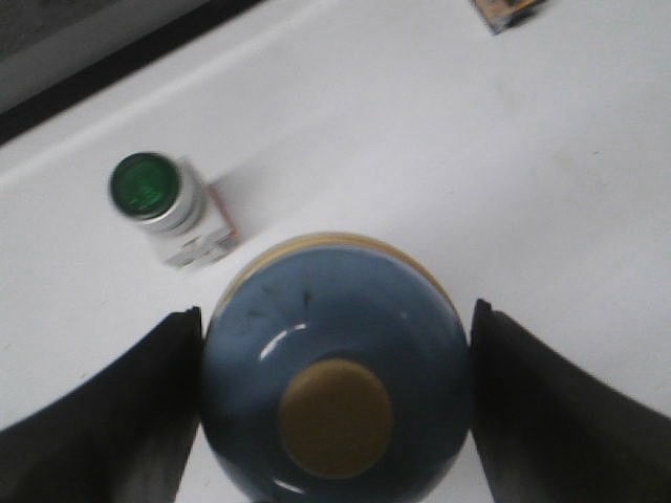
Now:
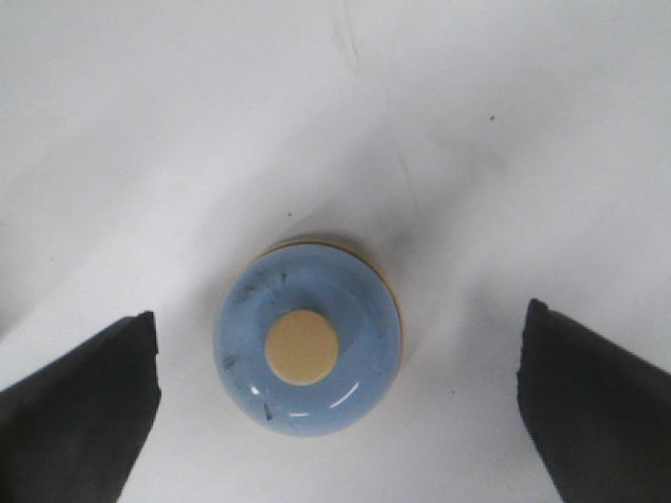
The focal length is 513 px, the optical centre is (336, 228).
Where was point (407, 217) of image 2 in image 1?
[532, 207]
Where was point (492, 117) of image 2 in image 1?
[597, 151]
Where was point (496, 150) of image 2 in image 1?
[599, 172]
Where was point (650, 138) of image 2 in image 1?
out of view
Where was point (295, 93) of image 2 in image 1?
[463, 116]
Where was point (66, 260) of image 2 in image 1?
[296, 200]
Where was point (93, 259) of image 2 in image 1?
[314, 202]
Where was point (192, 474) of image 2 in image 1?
hidden
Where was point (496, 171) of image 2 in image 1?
[598, 186]
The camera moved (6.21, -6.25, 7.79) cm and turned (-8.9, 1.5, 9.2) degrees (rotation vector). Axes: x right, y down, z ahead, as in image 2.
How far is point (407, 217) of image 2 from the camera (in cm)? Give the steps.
Same point in image 1: (532, 207)
Lens distortion: small
Without the rotation = (532, 207) rotated by (8.9, -1.5, -9.2) degrees = (509, 96)
Parallax in y = 96 − 217 = -121 px
Pixels from centre = 96 − 228 = -132 px
Depth = (focal length × move down − pixels from centre × move ahead) ÷ parallax = (513 × (-6.25) − (-132) × 7.79) ÷ (-121) = (-3206.25 − (-1028.28)) ÷ (-121) = -2177.97 ÷ (-121) = 18.0 cm
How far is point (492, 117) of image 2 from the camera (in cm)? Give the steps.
Same point in image 1: (597, 151)
Lens distortion: small
Without the rotation = (597, 151) rotated by (8.9, -1.5, -9.2) degrees = (568, 27)
Parallax in y = 27 − 117 = -90 px
Pixels from centre = 27 − 228 = -201 px
Depth = (focal length × move down − pixels from centre × move ahead) ÷ parallax = (513 × (-6.25) − (-201) × 7.79) ÷ (-90) = (-3206.25 − (-1565.79)) ÷ (-90) = -1640.46 ÷ (-90) = 18.2 cm
